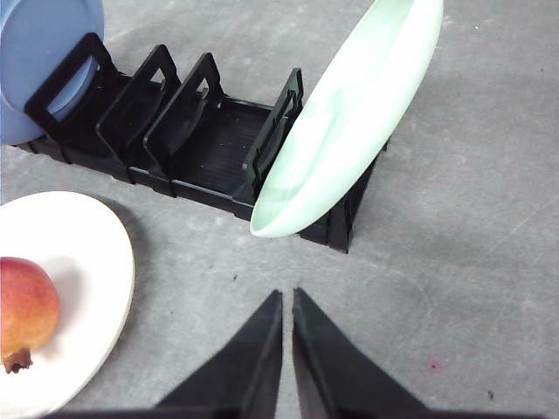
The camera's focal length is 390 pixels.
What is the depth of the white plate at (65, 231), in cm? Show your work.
True span ≈ 17.7 cm
Edges: (67, 192), (67, 401)
Span in the image = 401 - 192 = 209 px
Depth = focal length × true span / span in the image = 390 × 17.7 / 209 = 33.0 cm
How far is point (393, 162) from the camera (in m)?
0.349
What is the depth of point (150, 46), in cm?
48.2
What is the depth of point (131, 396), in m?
0.291
